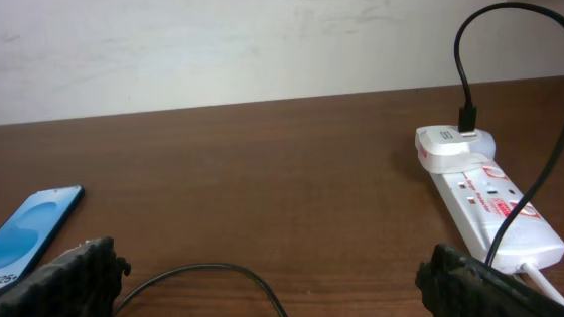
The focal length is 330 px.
Prompt: For the phone, what's the left/right correction for the gripper?
Response: left by 27.9 centimetres

Prompt: Along the approach axis only, how far from the fingertips to the phone?
Response: around 17.7 centimetres

Prompt: How much higher or lower than the tool line is the phone, as seen by the wrist camera?
Response: down by 18.4 centimetres

